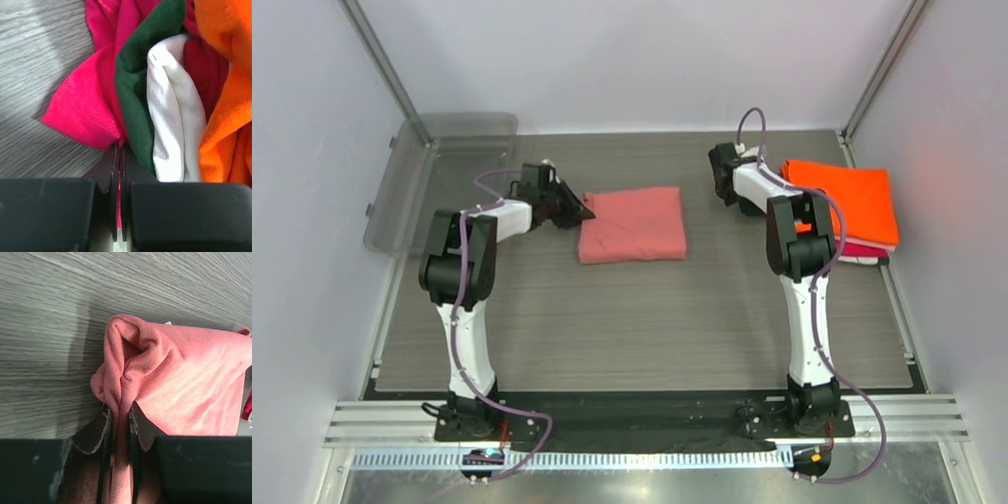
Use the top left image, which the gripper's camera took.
Q1. How far is the surface at (135, 50) from me, looking through this camera? Report lengths in cm. Number only.
A1. 9.9

Q2. which is deeper the surface at (229, 41) or the dark green cloth @ (138, 94)
A2. dark green cloth @ (138, 94)

Q3. Tell me if the surface at (11, 132) is beyond 26 cm from the camera.
A3. no

Q4. Of the two, the surface at (100, 81) and the surface at (152, 54), which one is farther back?
A4. surface at (100, 81)

Q5. How much distance separates the camera from the surface at (151, 85)? Report lengths in cm. Number only.
A5. 9.7

Q6. Range to the surface at (142, 15)? Report lengths in cm. Number only.
A6. 10.3

Q7. Estimate how far the surface at (151, 85) lies from the dark green cloth @ (138, 94) in the physical scene. Report lengths in cm. Number only.
A7. 1.5

